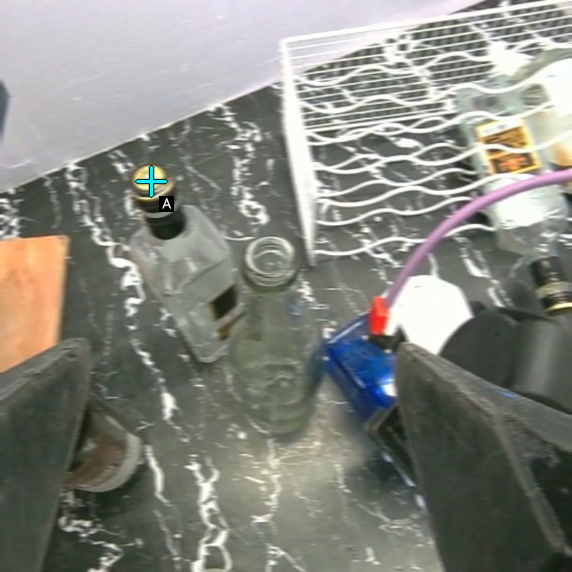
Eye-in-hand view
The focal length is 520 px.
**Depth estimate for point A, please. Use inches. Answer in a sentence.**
The camera is 12.6 inches from point A.

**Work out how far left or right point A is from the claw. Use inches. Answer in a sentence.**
It's 2.3 inches to the left.

